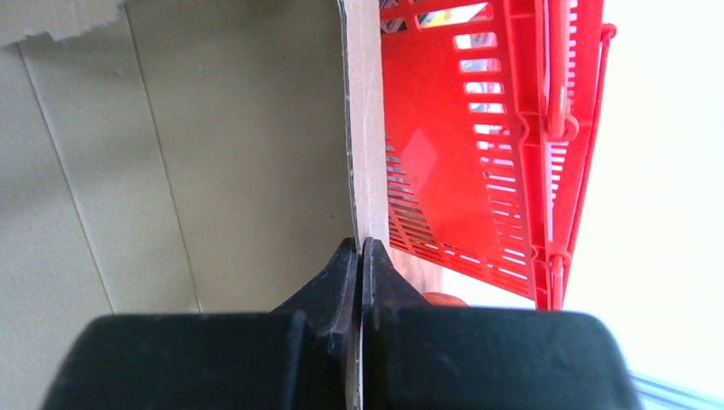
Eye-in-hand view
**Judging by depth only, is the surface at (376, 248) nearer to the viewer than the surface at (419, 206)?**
yes

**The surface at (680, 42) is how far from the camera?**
0.445 m

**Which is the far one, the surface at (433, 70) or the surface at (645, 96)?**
the surface at (645, 96)

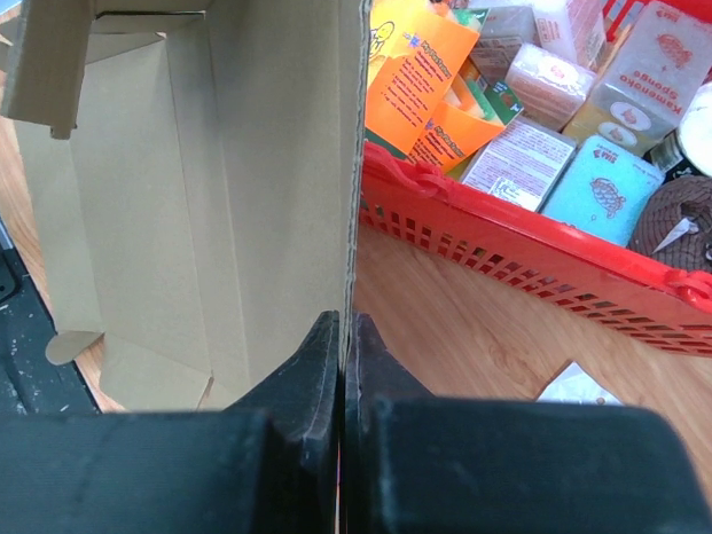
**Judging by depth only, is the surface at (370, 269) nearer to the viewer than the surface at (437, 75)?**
no

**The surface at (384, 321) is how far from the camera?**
0.500 m

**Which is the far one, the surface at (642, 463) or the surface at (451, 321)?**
the surface at (451, 321)

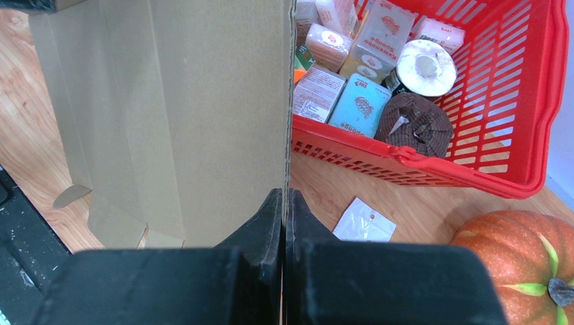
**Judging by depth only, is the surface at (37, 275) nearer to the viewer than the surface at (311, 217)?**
no

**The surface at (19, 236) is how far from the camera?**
0.462 m

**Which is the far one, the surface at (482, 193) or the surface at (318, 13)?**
the surface at (482, 193)

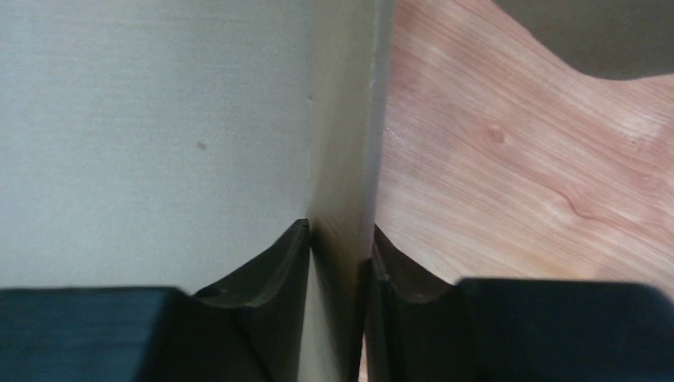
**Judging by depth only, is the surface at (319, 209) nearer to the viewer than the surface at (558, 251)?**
yes

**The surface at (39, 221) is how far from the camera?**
0.155 m

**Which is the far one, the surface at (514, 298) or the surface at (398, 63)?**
the surface at (398, 63)

